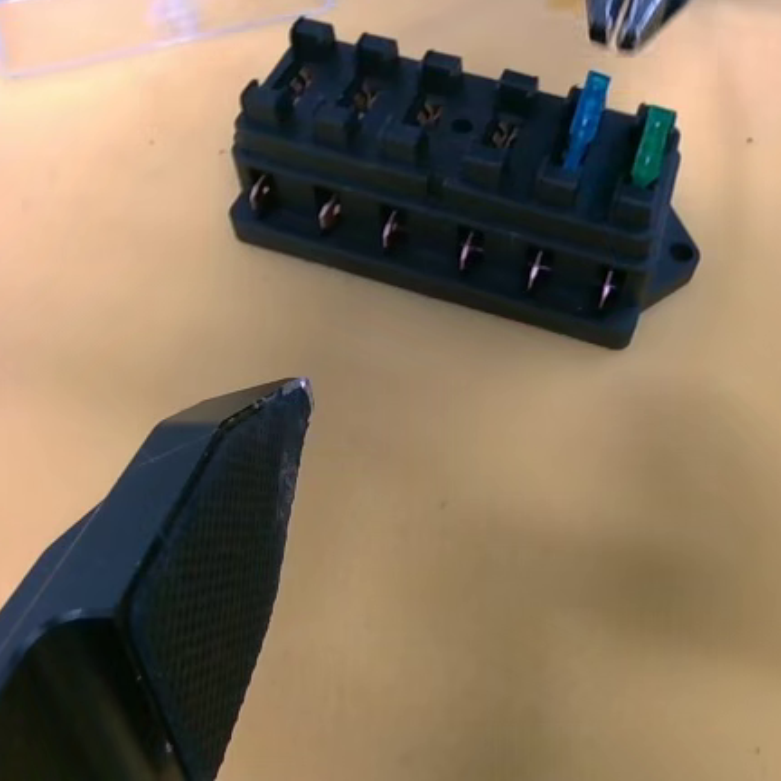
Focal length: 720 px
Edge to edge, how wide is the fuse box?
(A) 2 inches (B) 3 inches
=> (A)
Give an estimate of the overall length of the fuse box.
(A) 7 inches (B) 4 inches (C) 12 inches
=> (B)
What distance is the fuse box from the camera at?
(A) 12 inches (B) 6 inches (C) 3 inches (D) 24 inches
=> (B)
